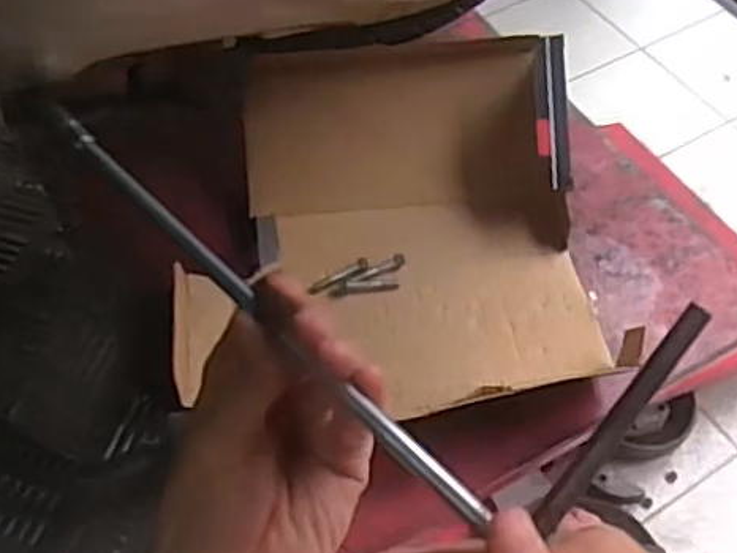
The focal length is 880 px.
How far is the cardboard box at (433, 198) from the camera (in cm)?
57.0
